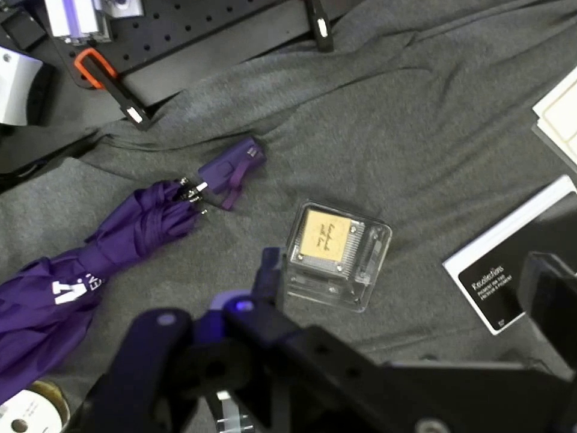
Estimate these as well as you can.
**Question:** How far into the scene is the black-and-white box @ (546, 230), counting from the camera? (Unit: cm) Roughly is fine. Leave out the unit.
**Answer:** 55

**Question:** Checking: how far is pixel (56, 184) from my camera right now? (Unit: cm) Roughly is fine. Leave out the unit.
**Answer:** 54

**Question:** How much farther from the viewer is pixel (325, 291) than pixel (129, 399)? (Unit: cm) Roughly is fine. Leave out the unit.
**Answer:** 48

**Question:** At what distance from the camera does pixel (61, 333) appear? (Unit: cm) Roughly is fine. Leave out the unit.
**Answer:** 52

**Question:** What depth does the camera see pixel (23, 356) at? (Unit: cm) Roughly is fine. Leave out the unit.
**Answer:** 50

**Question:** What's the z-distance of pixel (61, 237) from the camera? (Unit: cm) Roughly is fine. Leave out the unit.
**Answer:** 55

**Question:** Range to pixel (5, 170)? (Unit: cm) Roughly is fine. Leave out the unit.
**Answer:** 54

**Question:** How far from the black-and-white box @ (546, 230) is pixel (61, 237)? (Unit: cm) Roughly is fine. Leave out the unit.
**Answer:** 61

